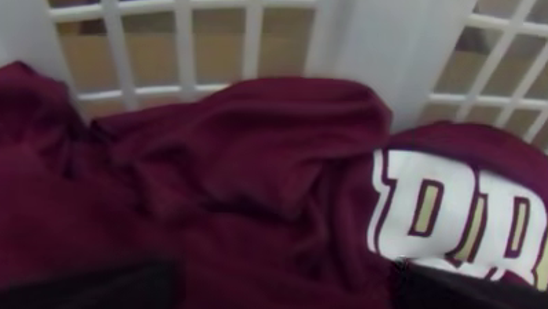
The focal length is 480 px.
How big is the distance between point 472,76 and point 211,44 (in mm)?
93

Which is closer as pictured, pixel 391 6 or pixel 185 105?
pixel 391 6

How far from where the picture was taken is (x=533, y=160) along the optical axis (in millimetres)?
186

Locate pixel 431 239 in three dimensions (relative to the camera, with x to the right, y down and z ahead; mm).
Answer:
(61, 33, 175)

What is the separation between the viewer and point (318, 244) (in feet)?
0.512

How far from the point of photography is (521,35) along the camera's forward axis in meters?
0.142

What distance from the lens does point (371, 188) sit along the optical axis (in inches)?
6.71

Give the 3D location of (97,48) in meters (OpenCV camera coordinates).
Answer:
(-0.054, -0.032, 0.135)

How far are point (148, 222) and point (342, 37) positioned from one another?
0.085 meters

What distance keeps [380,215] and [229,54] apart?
3.18 inches

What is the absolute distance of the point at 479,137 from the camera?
17.9cm

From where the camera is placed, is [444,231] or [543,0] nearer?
[543,0]

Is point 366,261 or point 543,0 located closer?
point 543,0

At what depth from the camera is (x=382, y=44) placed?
0.146 m

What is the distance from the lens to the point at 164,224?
15.0 centimetres

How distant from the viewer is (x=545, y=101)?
0.563 feet

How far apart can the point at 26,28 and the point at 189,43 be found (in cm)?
5.0

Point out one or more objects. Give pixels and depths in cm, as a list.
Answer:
- maroon garment (248, 182): 15.5 cm
